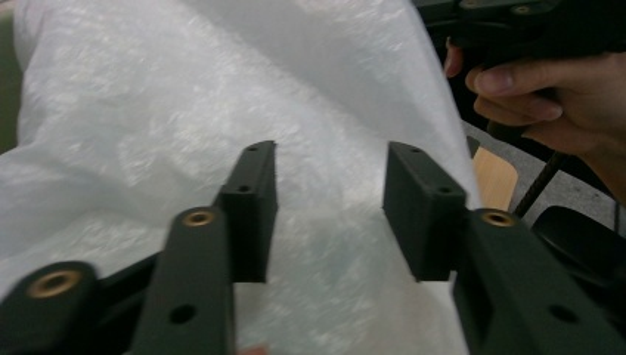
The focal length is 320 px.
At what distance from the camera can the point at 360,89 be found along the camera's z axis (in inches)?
6.27

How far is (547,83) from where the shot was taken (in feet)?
0.546

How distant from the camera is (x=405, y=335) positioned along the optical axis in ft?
0.352

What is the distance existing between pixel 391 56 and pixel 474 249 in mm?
113

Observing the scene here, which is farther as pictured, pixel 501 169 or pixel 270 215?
pixel 501 169

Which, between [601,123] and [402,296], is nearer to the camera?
[402,296]

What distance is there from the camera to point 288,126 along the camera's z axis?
15.8cm

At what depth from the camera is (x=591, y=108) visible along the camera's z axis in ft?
0.593

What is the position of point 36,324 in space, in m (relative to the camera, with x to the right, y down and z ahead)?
(-0.043, 0.023, 0.050)

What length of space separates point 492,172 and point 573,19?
338 millimetres

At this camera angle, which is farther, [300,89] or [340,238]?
[300,89]

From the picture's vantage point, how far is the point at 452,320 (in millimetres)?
107

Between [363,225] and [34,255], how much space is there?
11.5 cm

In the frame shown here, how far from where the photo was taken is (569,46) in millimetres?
153

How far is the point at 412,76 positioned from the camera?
6.05 inches

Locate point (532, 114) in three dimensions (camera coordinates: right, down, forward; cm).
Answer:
(13.6, -3.8, 19.5)

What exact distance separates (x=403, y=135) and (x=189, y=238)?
0.391 ft
